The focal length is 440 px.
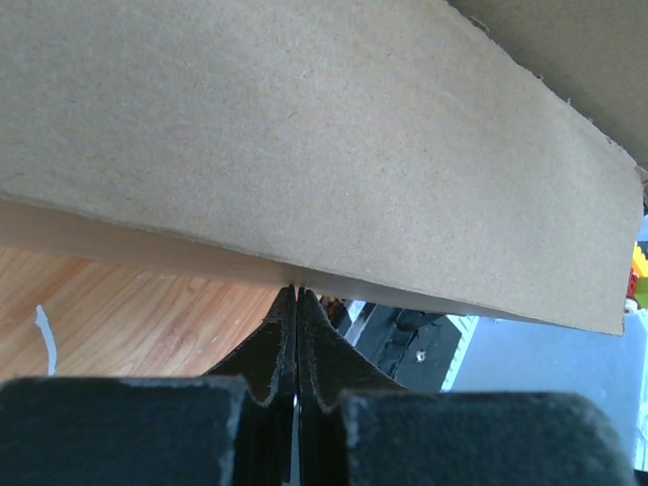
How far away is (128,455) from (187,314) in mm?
223

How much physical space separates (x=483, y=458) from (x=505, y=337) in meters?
0.459

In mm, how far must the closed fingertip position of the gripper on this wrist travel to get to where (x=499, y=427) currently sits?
118

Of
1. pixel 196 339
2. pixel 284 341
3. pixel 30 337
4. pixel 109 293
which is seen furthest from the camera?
pixel 196 339

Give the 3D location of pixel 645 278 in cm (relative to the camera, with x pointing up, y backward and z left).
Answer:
(-5.0, -62.6, -44.7)

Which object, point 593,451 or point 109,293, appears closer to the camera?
point 593,451

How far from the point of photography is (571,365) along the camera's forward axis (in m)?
0.535

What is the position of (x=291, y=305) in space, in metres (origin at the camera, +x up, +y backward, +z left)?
(-0.018, -0.126, 0.010)

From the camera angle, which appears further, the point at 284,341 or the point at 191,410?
the point at 284,341

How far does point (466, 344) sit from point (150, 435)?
1.322ft

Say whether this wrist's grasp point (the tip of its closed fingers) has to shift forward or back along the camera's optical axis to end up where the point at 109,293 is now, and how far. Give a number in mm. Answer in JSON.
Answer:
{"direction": "forward", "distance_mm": 69}

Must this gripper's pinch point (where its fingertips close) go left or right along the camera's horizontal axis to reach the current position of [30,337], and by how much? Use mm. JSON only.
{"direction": "left", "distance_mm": 126}

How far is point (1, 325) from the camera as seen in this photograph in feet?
0.610

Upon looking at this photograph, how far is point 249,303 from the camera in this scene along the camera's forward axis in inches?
10.59

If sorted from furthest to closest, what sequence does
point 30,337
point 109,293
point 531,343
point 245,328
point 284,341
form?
point 531,343 > point 245,328 > point 109,293 > point 30,337 > point 284,341

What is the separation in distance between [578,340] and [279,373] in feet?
1.931

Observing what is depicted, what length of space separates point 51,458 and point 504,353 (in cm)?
46.8

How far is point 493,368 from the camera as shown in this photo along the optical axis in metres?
0.425

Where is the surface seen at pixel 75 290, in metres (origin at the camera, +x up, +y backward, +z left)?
(-0.023, -0.208, 0.122)

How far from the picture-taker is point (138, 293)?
0.227 metres

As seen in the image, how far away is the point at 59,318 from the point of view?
0.201 meters

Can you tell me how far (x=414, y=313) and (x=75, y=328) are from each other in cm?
24.7

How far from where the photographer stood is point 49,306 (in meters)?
0.199

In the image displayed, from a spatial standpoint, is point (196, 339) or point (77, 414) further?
point (196, 339)

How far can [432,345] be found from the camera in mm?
366

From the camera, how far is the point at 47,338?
0.645 ft

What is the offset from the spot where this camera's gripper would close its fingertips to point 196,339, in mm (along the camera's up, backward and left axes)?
(-36, -94, 63)
